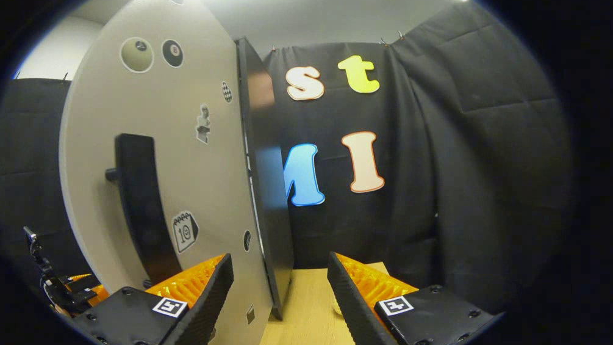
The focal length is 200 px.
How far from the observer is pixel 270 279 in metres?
0.386

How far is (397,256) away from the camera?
0.819m

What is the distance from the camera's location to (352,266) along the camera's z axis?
4.65 inches

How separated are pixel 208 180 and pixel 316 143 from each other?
2.206 feet

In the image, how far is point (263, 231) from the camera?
1.240ft

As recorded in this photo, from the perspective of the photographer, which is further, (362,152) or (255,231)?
(362,152)

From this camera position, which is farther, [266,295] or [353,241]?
[353,241]

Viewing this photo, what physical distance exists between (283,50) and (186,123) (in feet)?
3.408

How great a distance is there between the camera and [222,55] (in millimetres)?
276

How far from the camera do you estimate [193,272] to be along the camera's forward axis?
0.095 metres

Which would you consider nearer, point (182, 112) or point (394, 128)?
point (182, 112)

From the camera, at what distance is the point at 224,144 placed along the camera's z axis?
27.7 cm

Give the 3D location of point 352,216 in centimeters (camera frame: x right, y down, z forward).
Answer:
(21.1, 22.3, 84.7)

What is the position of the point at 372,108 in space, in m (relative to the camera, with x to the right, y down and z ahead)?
(0.329, -0.344, 0.861)

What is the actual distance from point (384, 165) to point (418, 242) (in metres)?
0.472

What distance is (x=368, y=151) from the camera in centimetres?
85.2

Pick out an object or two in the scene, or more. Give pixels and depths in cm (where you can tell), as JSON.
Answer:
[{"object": "cabinet door", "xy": [193, 196], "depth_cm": 18.0}, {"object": "calendar sticker", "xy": [185, 231]}, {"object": "black billiard-ball sticker", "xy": [172, 53]}]

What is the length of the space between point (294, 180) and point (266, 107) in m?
0.402
